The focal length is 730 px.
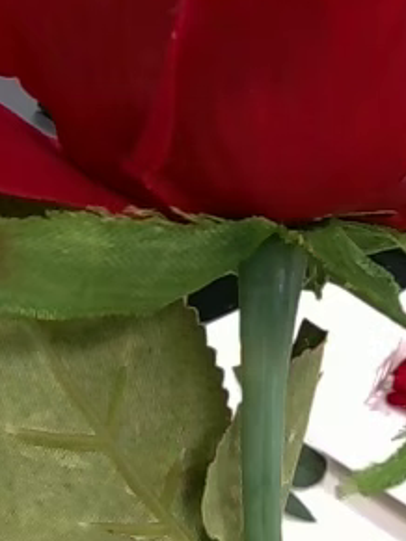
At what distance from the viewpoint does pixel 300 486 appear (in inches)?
24.00

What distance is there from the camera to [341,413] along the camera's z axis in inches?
26.73

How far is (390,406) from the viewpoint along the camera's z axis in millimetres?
766

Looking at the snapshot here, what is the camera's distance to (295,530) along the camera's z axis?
56.2cm
